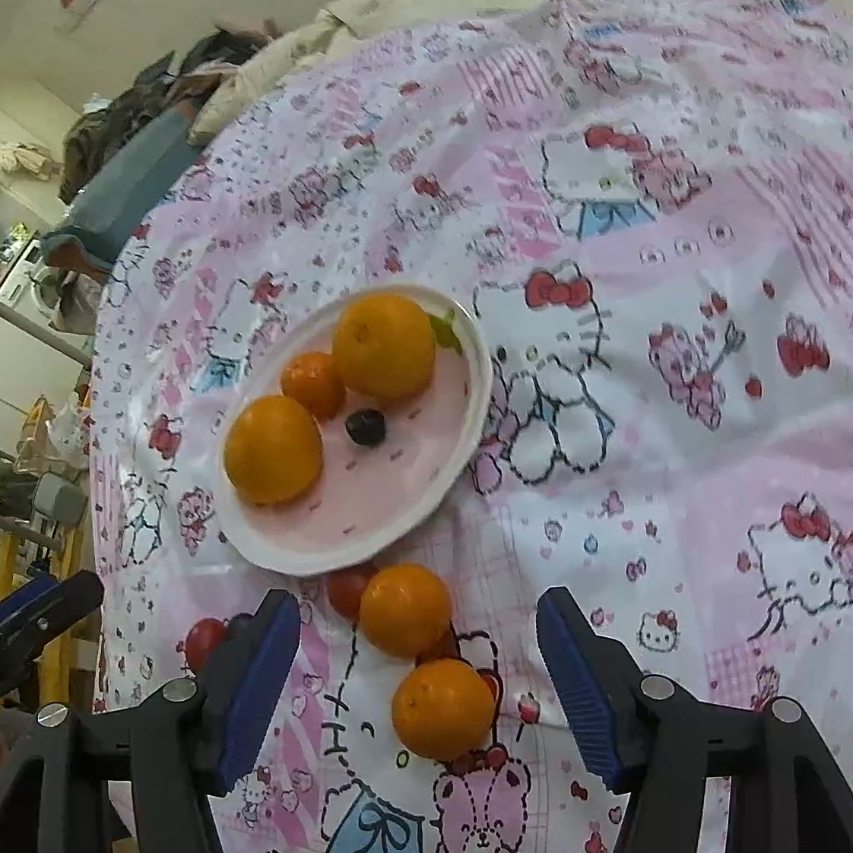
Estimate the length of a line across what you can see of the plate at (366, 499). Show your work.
Physical size ≈ 19.2 cm
Edge pixels: (236, 548), (467, 312)
Apparent size = √((467 - 236)² + (548 - 312)²) = 330 px
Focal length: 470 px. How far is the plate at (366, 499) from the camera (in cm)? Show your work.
Depth = focal length × physical size / apparent size = 470 × 19.2 / 330 = 27.3 cm
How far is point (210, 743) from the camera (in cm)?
6.4
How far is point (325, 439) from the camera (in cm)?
30.1
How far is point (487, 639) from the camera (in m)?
0.200
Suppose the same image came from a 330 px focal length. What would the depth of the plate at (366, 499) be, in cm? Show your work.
Depth = focal length × physical size / apparent size = 330 × 19.2 / 330 = 19.2 cm
